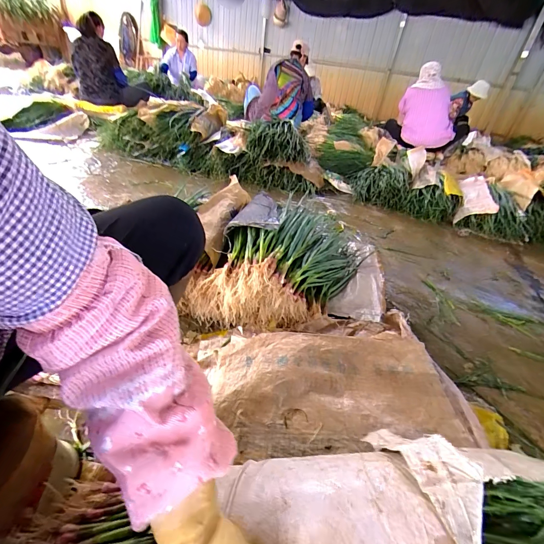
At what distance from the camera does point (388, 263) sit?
1310 millimetres

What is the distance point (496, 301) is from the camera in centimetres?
115.2

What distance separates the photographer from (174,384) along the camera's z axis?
0.883 ft

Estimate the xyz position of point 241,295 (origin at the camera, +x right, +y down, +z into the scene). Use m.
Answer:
(-0.081, 0.064, 0.815)

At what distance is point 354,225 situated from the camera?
5.400ft

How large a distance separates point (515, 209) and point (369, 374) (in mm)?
1651

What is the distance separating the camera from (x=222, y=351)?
0.74m

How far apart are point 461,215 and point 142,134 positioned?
1.98 m

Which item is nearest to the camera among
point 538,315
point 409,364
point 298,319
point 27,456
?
point 27,456

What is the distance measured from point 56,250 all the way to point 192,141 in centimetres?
195.3

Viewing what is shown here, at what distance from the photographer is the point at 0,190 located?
0.16 metres

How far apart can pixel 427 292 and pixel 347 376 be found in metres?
0.63

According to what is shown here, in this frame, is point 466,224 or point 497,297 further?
point 466,224

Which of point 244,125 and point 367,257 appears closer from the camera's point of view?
point 367,257

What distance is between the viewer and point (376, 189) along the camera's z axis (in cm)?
190.8

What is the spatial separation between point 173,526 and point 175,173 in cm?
194.4

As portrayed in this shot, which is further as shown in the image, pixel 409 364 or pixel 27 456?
pixel 409 364

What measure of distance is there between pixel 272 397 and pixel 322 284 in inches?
18.81

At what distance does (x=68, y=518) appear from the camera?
1.358 feet

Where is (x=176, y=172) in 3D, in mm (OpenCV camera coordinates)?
(-602, -627, 1913)

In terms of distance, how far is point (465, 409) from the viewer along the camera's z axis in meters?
0.70

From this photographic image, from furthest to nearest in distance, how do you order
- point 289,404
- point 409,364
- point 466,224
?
1. point 466,224
2. point 409,364
3. point 289,404

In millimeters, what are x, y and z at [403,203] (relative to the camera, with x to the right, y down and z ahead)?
(813, -423, 1877)
